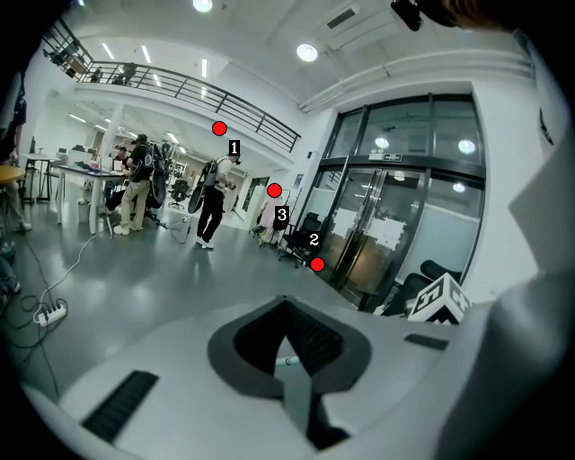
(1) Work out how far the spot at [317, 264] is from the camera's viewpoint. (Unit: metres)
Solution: approx. 3.07 metres
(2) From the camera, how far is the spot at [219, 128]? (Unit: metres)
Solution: approx. 2.67 metres
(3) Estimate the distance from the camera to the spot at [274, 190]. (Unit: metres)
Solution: approx. 3.77 metres
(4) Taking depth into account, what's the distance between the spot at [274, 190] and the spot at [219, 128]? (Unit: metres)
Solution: approx. 2.21 metres
